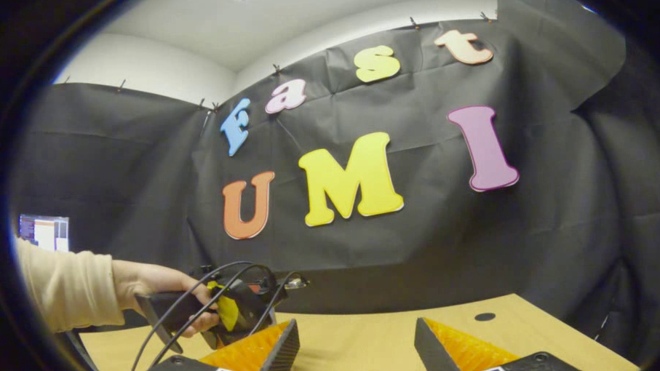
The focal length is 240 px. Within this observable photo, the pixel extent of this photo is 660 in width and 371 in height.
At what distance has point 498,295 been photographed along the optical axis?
0.477 m

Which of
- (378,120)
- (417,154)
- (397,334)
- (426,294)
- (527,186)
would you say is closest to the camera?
(397,334)

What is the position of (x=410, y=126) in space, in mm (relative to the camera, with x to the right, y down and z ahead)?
(274, -244, 761)

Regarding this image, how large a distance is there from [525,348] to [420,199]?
54.6 centimetres

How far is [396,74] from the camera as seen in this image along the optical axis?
0.876 meters

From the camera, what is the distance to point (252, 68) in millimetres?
1733

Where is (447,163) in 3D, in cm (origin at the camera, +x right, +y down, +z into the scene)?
(34.9, -8.6, 63.9)

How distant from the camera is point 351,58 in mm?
1025

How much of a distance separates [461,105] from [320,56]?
86.4 cm

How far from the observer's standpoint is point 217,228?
106.9cm

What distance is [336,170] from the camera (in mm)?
856

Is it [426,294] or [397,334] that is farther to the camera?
[426,294]

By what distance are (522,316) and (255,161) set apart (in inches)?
48.07

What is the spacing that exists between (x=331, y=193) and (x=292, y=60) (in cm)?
111.4

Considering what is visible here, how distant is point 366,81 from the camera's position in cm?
94.1

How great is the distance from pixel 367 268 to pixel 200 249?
915 mm

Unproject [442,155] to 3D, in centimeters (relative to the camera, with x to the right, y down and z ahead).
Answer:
(34.1, -11.6, 65.9)

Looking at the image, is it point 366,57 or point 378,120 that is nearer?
point 378,120

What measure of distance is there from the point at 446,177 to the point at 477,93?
0.388 m

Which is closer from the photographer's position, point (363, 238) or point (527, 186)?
point (527, 186)

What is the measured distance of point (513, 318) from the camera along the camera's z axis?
31.8 centimetres

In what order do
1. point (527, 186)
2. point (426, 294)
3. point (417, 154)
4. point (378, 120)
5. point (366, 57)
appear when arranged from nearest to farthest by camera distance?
point (527, 186), point (426, 294), point (417, 154), point (378, 120), point (366, 57)

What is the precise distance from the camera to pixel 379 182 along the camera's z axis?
754 mm
